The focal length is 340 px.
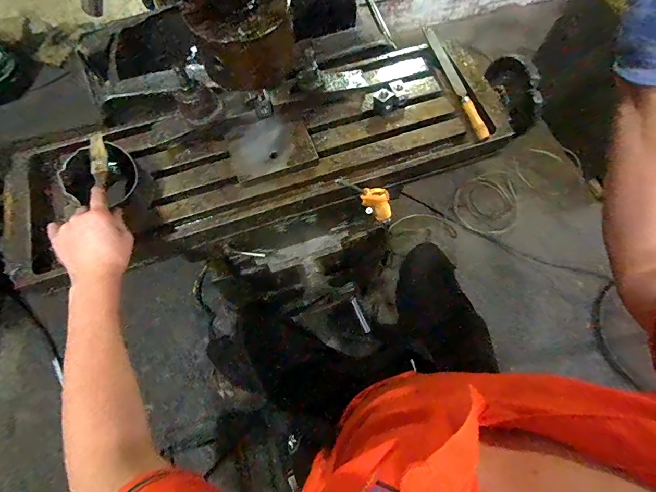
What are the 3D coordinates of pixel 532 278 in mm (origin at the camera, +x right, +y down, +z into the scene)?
(855, 133, 1415)

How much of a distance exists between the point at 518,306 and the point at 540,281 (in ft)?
0.471

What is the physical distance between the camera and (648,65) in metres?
0.229

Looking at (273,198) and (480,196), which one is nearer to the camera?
(273,198)

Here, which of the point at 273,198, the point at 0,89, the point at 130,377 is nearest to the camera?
the point at 130,377

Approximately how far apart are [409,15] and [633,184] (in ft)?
6.243

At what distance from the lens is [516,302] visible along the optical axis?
1.393 meters

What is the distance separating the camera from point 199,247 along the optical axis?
21.95 inches

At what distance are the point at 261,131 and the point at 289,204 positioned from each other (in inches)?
4.97

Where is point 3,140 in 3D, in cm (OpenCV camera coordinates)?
(-132.0, -43.0, 137.2)

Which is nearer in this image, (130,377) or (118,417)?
(118,417)

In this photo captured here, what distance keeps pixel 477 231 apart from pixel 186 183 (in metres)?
1.281

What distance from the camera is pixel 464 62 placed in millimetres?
619

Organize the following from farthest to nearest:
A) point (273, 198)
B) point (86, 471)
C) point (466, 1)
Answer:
point (466, 1), point (273, 198), point (86, 471)

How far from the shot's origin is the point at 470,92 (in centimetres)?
59.5

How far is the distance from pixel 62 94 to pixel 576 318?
7.059 feet

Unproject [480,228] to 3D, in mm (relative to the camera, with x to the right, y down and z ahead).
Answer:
(661, -77, 1467)

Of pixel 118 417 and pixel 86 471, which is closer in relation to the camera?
pixel 86 471

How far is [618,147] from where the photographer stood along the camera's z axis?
289mm

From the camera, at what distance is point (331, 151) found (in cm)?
56.3

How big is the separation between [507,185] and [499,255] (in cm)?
31.2

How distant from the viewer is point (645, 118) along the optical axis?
10.18 inches

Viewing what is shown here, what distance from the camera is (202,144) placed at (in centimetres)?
56.0
